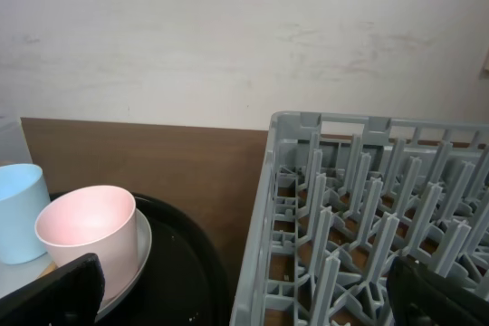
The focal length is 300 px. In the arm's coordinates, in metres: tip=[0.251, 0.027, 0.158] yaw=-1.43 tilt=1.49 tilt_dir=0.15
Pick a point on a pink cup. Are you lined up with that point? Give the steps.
Pink cup: at (85, 223)
Spot straight below the gripper: below the picture
Gap right in the picture ~ -0.149 m
Gap up in the picture ~ 0.146 m
Picture right, in the arm's axes = (cos(yaw), sin(yaw)) = (cos(-1.43), sin(-1.43)) = (0.140, -0.990)
Picture up, in the arm's axes = (-sin(yaw), cos(yaw)) = (0.990, 0.140)
Move = gap right * picture right + gap up * picture up = -0.149 * (0.140, -0.990) + 0.146 * (0.990, 0.140) = (0.124, 0.168) m
New position = tip + move = (0.251, 0.027) + (0.124, 0.168) = (0.375, 0.195) m
Length of the move = sqrt(0.124**2 + 0.168**2) = 0.209 m
Lined up (within 0.02 m)? 0.209 >= 0.02, so no
